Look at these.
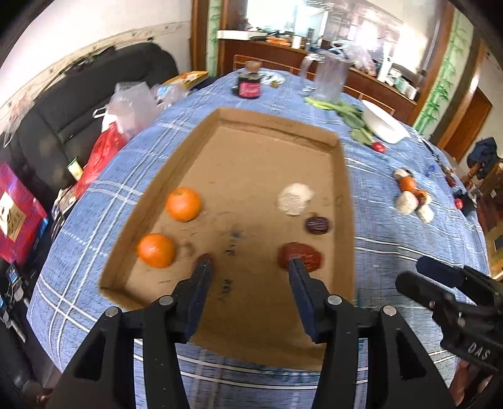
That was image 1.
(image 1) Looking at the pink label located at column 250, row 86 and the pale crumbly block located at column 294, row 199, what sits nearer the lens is the pale crumbly block.
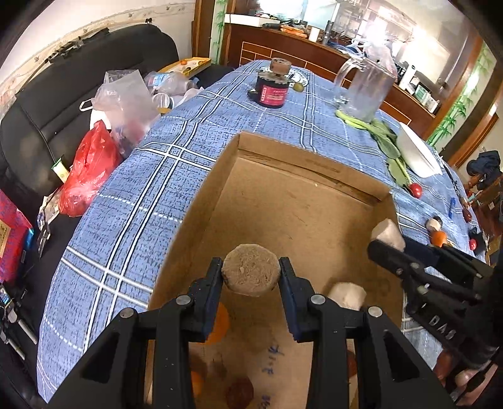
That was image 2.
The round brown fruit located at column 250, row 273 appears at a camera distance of 10 centimeters.
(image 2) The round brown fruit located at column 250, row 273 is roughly 3 centimeters across.
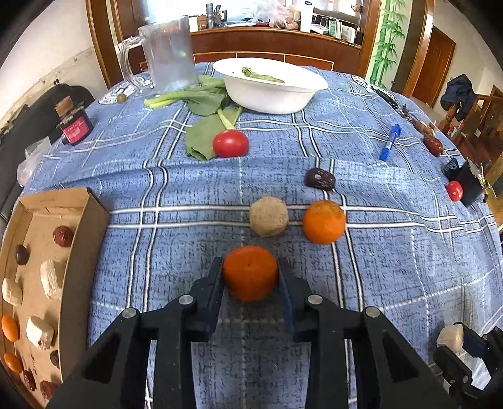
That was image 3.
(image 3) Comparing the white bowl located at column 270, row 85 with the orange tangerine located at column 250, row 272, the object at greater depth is the white bowl.
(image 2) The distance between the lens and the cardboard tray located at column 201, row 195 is 15 centimeters.
